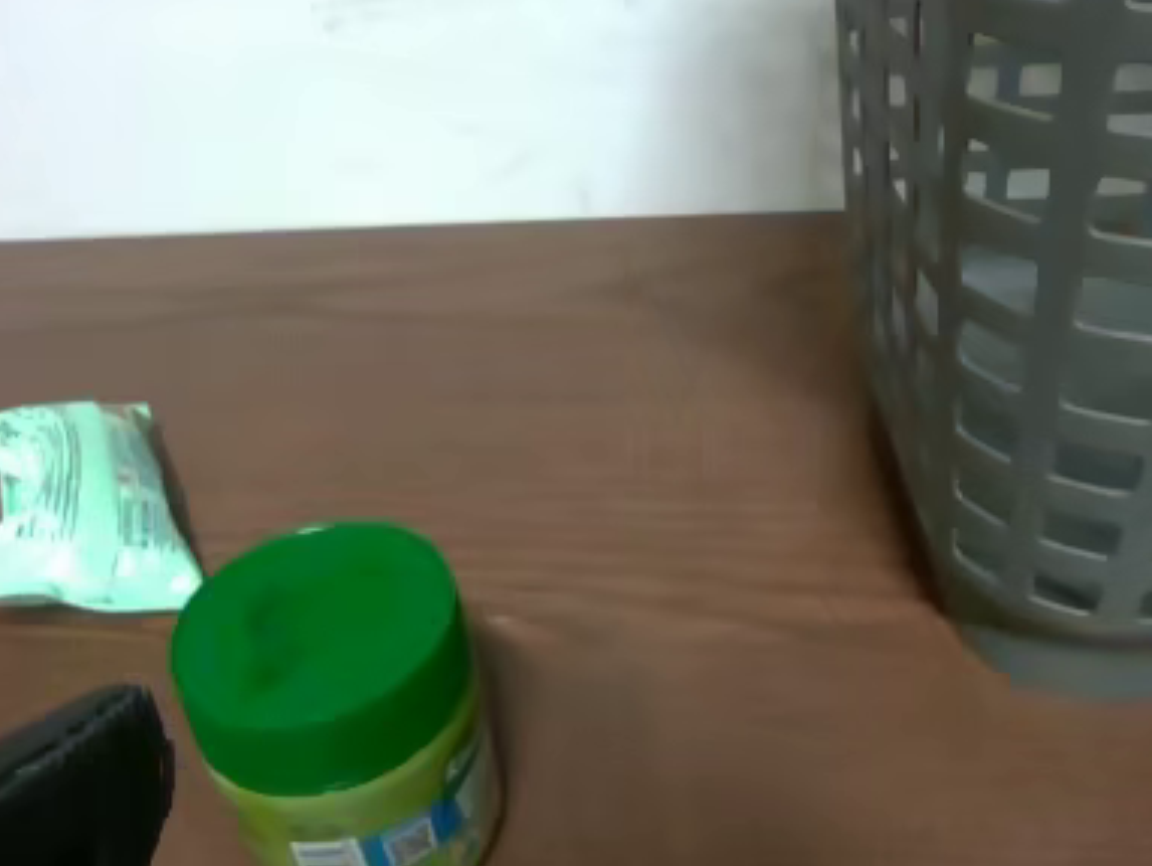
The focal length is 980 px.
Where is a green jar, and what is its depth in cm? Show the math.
Pixel: (318, 650)
Endpoints: (212, 772), (478, 683)
Size in pixels = sqrt((478 - 212)^2 + (772 - 683)^2) = 280 px
True size ≈ 6.1 cm
Depth = focal length * true size / size in pixels = 980 * 6.1 / 280 = 21.4 cm
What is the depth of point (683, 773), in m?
0.287
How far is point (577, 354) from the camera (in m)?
0.492
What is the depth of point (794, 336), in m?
0.496
